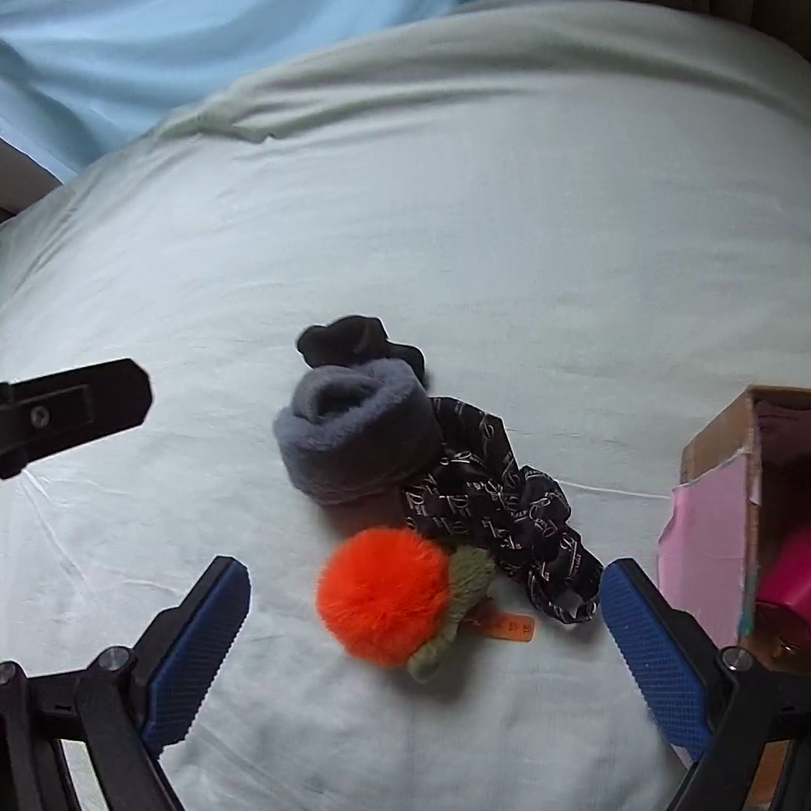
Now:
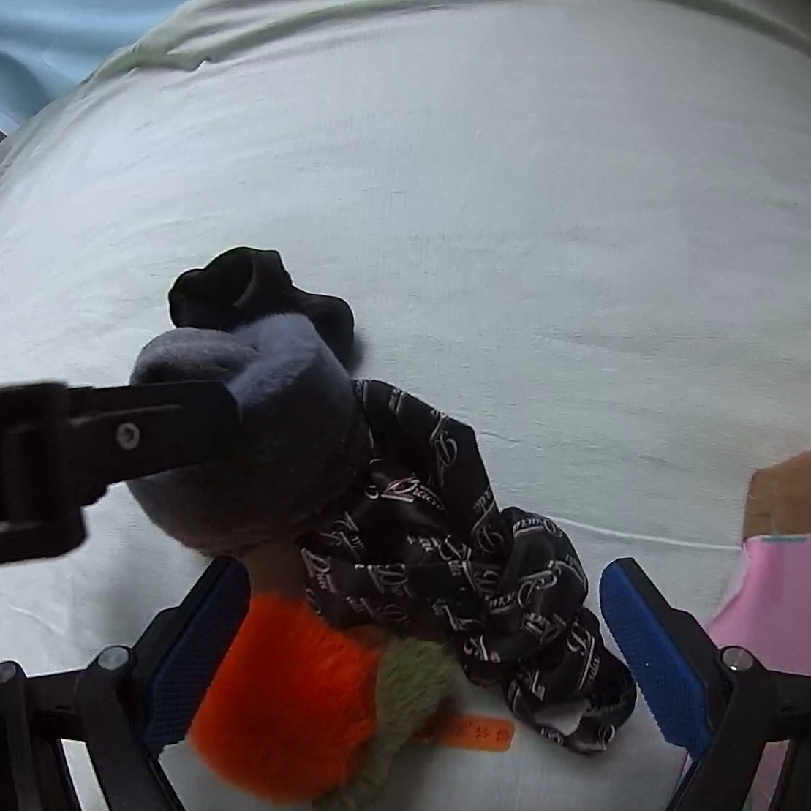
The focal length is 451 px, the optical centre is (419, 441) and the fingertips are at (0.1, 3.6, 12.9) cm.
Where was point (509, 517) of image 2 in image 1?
[523, 470]
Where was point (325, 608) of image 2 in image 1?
[419, 526]
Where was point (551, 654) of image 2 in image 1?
[551, 549]
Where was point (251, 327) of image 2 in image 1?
[366, 365]
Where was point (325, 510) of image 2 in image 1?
[416, 472]
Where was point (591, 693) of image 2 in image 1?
[579, 585]
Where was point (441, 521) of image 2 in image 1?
[485, 472]
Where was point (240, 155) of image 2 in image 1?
[323, 232]
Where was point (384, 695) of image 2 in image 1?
[453, 578]
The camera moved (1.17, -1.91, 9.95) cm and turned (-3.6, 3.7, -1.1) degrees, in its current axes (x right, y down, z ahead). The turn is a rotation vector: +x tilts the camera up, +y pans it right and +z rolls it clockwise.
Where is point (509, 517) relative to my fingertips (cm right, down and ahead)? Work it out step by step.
Match in image 1: (523, 470)
Lens distortion: small
Without the rotation = (523, 470) rotated by (3.6, -3.7, 1.1) degrees = (492, 443)
Shift in y = 443 - 517 = -74 px
Pixels from centre = 443 - 441 = 2 px
Depth = (focal length * move down - pixels from centre * move ahead) / shift = (451 * (-1.91) - 2 * 9.95) / (-74) = (-861.41 - 19.9) / (-74) = -881.31 / (-74) = 11.9 cm
Right of the camera = (x - centre x) * depth / focal length = (509 - 419) * 11.9 / 451 = 2.4 cm
Down from the camera = (y - centre y) * depth / focal length = (517 - 441) * 11.9 / 451 = 2.0 cm
Offset = (right, down, depth) - fingertips = (2.4, 2.0, 11.9) - (0.1, 3.6, 12.9) = (2.3, -1.6, -1.0) cm
Between the fingers? no
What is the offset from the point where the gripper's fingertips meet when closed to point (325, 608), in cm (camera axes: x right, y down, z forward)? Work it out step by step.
Match in image 1: (419, 526)
Lens distortion: too large to triangulate
Depth ≈ 11.8 cm
Right of the camera ≈ -2.6 cm
Down from the camera ≈ 4.7 cm
Offset = (right, down, depth) - fingertips = (-2.6, 4.7, 11.8) - (0.1, 3.6, 12.9) = (-2.7, 1.1, -1.1) cm
Between the fingers? maybe
